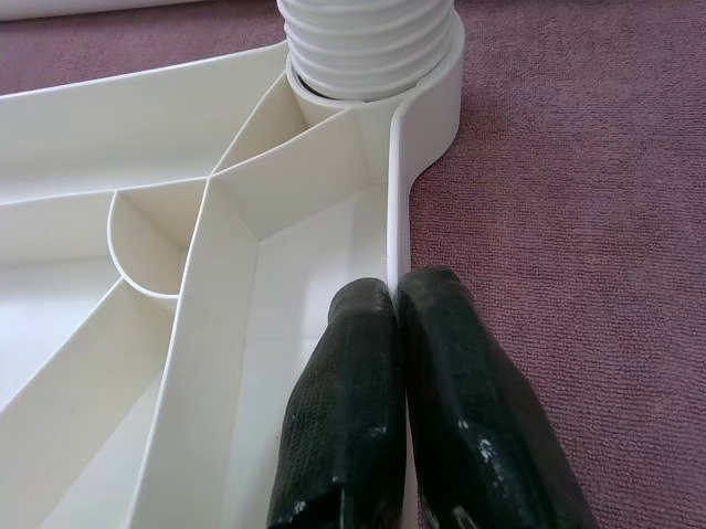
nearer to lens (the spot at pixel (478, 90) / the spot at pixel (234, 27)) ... spot at pixel (478, 90)
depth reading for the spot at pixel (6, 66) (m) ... 0.320
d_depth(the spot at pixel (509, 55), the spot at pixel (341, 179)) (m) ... 0.028
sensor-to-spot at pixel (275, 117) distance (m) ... 0.171
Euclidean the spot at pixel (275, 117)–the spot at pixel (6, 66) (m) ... 0.276
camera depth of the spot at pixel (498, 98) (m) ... 0.179
